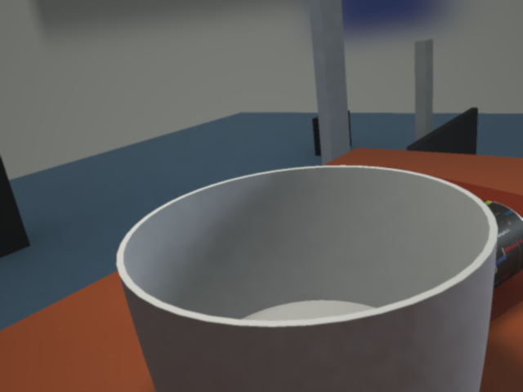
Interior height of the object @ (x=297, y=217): 12.8 cm
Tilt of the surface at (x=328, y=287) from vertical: 6°
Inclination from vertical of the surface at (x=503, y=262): 10°
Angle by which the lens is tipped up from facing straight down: 71°
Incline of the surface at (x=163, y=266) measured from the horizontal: 87°
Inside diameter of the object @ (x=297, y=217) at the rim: 21.7 cm
